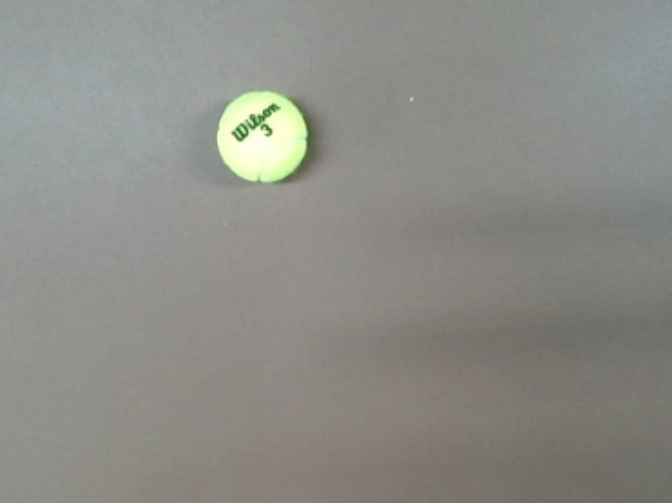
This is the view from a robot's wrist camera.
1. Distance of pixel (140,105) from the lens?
roughly 58.1 cm
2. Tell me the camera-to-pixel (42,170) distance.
roughly 58.7 cm
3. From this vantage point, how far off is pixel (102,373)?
roughly 61.1 cm
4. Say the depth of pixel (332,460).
roughly 62.7 cm
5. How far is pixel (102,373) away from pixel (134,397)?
roughly 3.6 cm
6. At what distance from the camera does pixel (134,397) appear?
roughly 61.5 cm
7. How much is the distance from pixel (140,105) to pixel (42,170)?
roughly 9.9 cm
